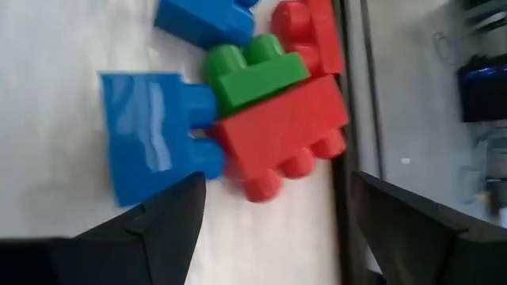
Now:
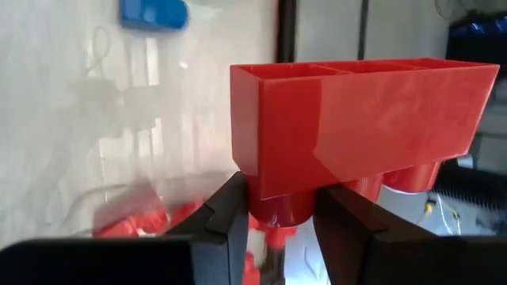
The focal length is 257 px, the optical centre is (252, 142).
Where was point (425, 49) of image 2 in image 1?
[438, 97]
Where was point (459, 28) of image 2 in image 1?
[467, 74]
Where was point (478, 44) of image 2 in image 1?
[493, 86]
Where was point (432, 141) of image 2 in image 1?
moved
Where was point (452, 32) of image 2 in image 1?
[462, 78]
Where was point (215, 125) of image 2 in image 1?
out of view
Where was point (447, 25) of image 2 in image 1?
[455, 71]
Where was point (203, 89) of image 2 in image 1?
[233, 259]
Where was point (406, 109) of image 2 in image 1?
moved
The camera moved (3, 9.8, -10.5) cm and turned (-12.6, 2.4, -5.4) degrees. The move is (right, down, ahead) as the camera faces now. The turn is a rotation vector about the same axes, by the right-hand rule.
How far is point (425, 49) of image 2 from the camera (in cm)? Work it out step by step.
Same point in image 1: (438, 97)
Lens distortion: small
Corrected for the turn = (438, 97) rotated by (12.6, -2.4, 5.4) degrees = (438, 56)
Parallax in x = 438 − 425 = 13 px
Pixels from centre = 438 − 252 = 186 px
Depth = (focal length × move right − pixels from centre × move ahead) / parallax = (257 × 3 − 186 × (-10.5)) / 13 = (771 − (-1953)) / 13 = 2724 / 13 = 209.5 cm
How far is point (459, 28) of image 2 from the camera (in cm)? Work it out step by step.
Same point in image 1: (467, 74)
Lens distortion: small
Corrected for the turn = (467, 74) rotated by (12.6, -2.4, 5.4) degrees = (473, 34)
Parallax in x = 473 − 459 = 14 px
Pixels from centre = 473 − 252 = 221 px
Depth = (focal length × move right − pixels from centre × move ahead) / parallax = (257 × 3 − 221 × (-10.5)) / 14 = (771 − (-2320.5)) / 14 = 3091.5 / 14 = 220.8 cm
